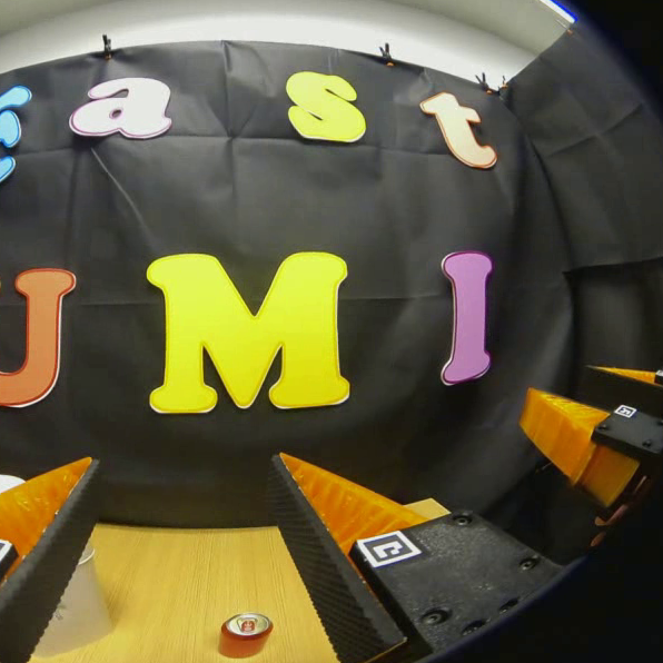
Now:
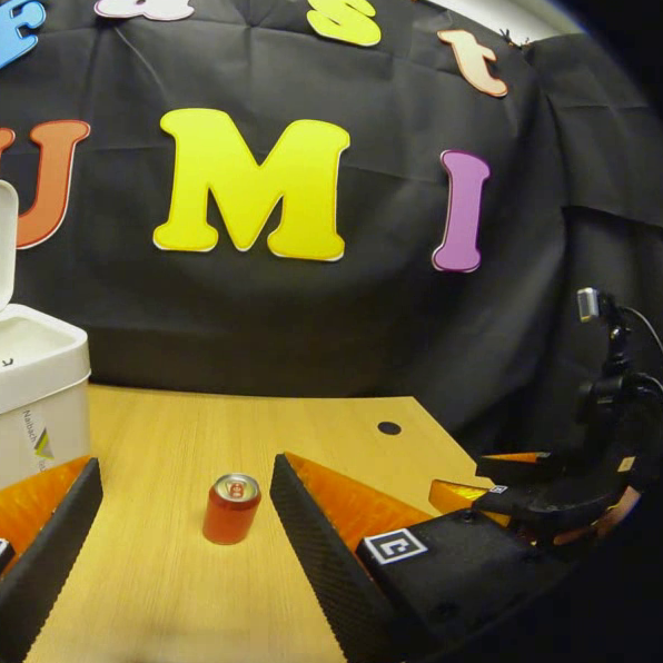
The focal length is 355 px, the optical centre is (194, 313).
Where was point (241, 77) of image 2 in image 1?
[227, 206]
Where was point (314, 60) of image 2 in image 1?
[300, 171]
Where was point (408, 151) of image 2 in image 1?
[407, 265]
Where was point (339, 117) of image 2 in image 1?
[333, 239]
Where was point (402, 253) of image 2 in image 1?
[410, 378]
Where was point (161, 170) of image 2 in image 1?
[152, 328]
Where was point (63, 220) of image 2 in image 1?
[57, 380]
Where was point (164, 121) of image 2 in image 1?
[150, 273]
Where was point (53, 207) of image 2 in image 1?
[45, 365]
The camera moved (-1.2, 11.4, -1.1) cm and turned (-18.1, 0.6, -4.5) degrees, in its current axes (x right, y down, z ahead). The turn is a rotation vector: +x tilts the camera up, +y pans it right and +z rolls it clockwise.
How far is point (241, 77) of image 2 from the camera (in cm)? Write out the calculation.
Same point in image 1: (227, 206)
Lens distortion: too large to triangulate
Estimated depth ≈ 52.0 cm
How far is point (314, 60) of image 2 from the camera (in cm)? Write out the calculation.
Same point in image 1: (300, 171)
Lens distortion: too large to triangulate
Estimated depth ≈ 50.3 cm
